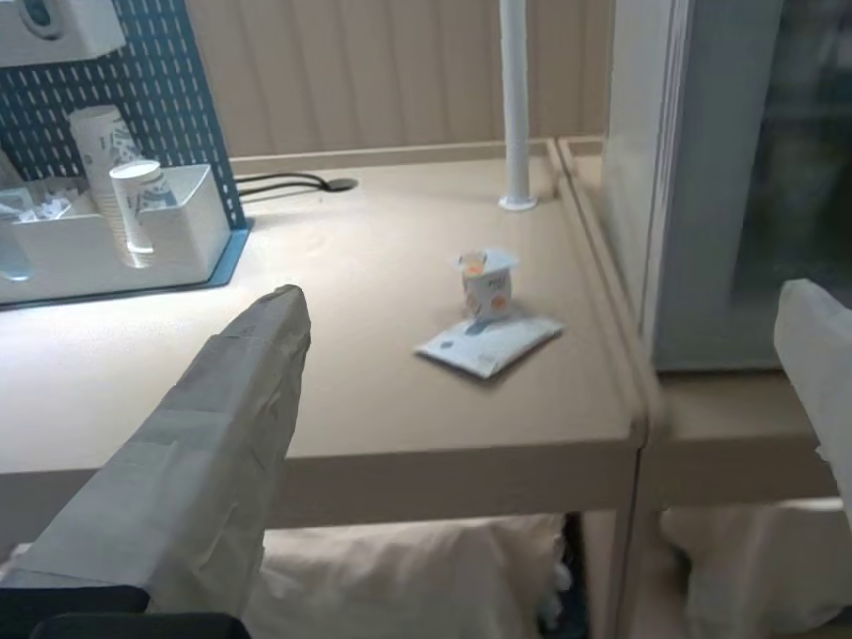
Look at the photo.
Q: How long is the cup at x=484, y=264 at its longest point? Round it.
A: around 3 inches
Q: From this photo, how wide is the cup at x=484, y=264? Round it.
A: around 2 inches
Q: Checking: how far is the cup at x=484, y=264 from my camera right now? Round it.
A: around 26 inches
